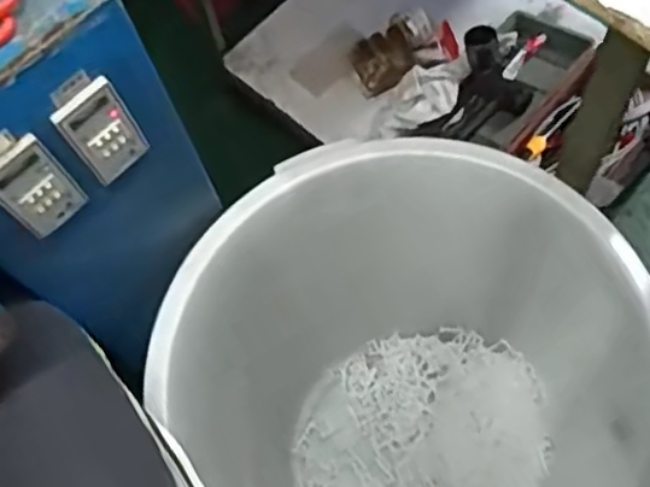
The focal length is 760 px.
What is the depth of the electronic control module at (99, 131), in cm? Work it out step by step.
Edge pixels: (64, 97), (124, 173)
True size ≈ 7.4 cm
Size in pixels = √((124 - 64)² + (173 - 97)²) = 97 px
Distance = focal length · true size / size in pixels = 760 · 7.4 / 97 = 58.0 cm
